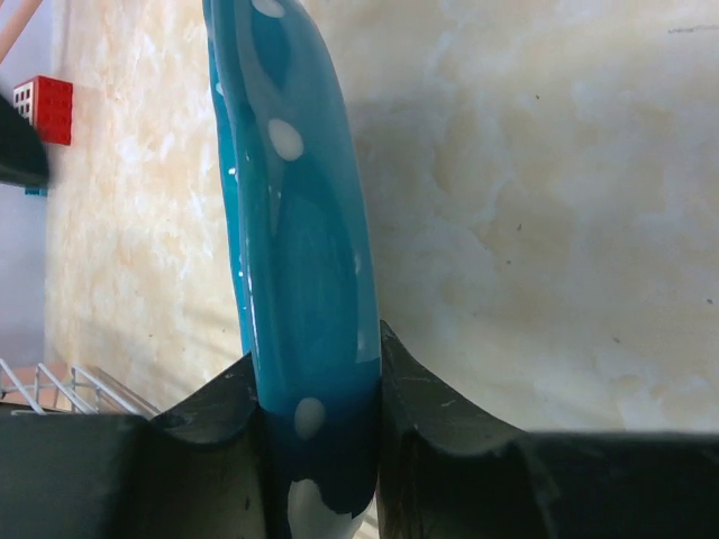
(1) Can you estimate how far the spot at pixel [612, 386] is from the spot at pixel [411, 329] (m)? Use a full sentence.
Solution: The spot at pixel [411, 329] and the spot at pixel [612, 386] are 0.077 meters apart.
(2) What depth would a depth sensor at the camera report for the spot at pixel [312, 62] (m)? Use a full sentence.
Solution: From where the picture was taken, the spot at pixel [312, 62] is about 0.099 meters away.
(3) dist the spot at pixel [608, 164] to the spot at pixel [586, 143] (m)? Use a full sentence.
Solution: The distance from the spot at pixel [608, 164] to the spot at pixel [586, 143] is 0.010 meters.
